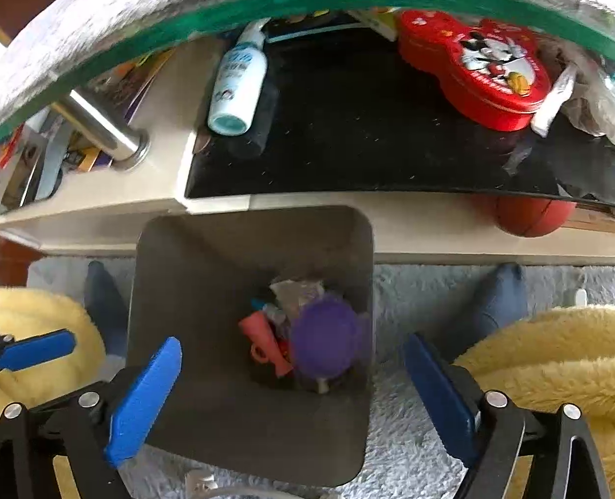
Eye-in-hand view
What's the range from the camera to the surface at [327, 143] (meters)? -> 0.24 m
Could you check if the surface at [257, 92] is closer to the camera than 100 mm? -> no
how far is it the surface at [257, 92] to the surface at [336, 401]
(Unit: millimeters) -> 256 mm
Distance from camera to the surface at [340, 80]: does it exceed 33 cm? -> no
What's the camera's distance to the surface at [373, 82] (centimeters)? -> 25 cm
